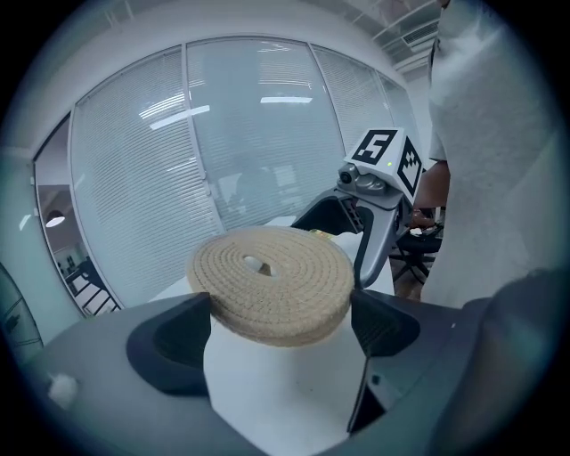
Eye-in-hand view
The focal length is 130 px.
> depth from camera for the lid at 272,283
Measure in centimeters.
10.8 centimeters
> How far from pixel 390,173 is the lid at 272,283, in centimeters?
15.4 centimeters
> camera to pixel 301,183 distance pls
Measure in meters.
0.933 meters
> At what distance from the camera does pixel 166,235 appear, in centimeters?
67.5 centimeters
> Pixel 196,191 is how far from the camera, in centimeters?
69.5 centimeters
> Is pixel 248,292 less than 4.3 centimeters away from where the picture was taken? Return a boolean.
false
